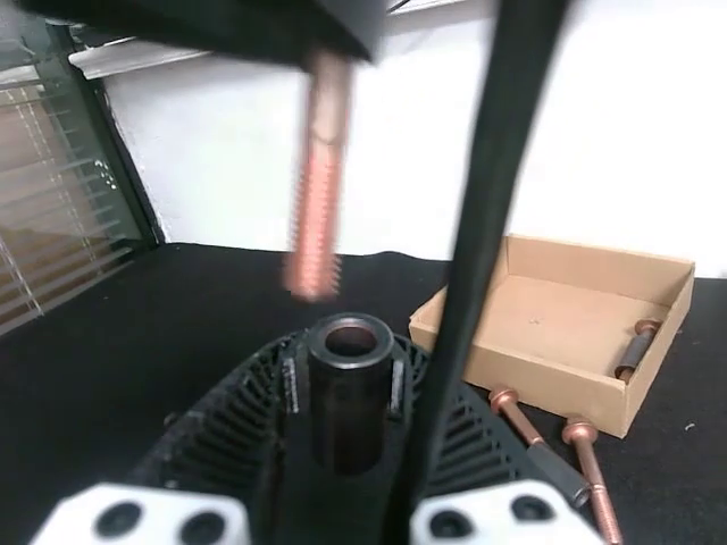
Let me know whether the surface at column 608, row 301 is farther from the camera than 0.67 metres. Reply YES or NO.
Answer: NO
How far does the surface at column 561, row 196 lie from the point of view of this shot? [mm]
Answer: 435 millimetres
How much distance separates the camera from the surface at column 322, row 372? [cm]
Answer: 11.4 centimetres
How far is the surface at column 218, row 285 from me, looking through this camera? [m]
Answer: 0.573 metres
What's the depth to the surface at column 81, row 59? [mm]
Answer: 597 millimetres
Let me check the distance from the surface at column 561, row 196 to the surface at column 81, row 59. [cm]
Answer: 55.8 centimetres
